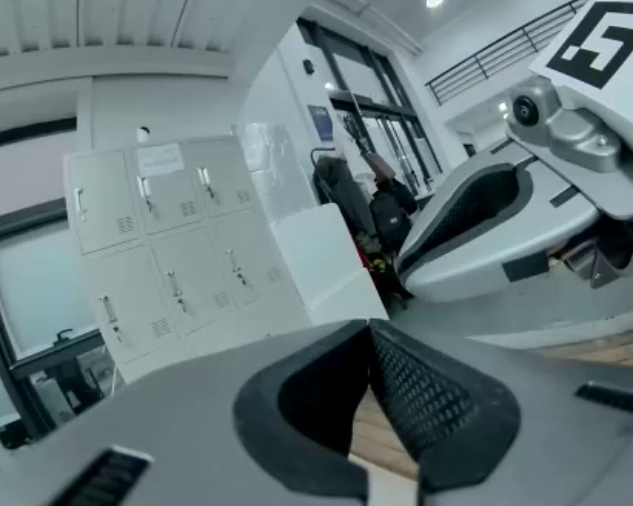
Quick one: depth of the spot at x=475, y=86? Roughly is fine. About 14 feet from the camera.
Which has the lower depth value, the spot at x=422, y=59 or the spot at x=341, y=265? The spot at x=341, y=265, I think.
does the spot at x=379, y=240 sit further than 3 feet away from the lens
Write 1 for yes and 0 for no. 1
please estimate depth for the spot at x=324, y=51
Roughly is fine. Maybe 11 feet.
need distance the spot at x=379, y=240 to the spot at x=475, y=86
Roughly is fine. Around 19 feet, point to point.
